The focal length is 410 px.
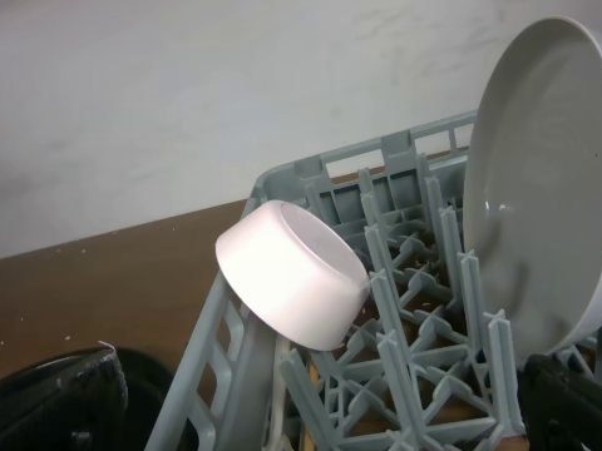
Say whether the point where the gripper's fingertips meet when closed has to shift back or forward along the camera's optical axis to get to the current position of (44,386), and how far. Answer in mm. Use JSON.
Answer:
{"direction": "back", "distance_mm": 21}

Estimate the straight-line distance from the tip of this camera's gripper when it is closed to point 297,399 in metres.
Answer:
0.15

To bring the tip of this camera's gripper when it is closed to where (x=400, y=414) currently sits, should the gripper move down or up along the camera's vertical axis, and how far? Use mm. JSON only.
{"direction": "down", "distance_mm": 73}

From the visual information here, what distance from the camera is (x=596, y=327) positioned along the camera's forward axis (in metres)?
0.17

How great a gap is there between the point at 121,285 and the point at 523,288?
49.4 centimetres

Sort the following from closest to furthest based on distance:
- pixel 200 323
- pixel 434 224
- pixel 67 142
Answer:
1. pixel 200 323
2. pixel 434 224
3. pixel 67 142

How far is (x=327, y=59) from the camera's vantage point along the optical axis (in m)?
0.55

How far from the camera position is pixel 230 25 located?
1.777 ft

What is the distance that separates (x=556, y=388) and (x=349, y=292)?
0.624 ft

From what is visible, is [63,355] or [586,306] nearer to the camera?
[586,306]

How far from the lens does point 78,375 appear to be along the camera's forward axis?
80 mm

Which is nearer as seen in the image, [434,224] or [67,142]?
[434,224]

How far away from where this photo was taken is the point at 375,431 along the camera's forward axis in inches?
9.93

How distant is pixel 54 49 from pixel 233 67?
0.864ft

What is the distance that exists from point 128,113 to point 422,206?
462 mm

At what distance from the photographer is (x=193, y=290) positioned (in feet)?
1.61

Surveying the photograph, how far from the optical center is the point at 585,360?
0.794 ft

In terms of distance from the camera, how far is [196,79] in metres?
0.59

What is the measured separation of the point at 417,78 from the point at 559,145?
1.164ft

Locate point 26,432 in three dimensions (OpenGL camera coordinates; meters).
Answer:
(-0.043, -0.033, -0.066)

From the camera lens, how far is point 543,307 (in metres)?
0.24

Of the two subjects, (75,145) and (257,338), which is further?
(75,145)

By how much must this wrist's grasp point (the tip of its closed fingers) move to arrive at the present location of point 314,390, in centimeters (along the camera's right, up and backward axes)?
(0.4, -5.9, -13.6)

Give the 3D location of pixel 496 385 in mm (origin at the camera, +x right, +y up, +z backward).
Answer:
(103, -84, -210)

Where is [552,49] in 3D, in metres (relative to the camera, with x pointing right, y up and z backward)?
(0.137, 0.096, -0.214)

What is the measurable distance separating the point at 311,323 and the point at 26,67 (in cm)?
61.7

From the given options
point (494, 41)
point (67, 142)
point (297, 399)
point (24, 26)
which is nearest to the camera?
point (297, 399)
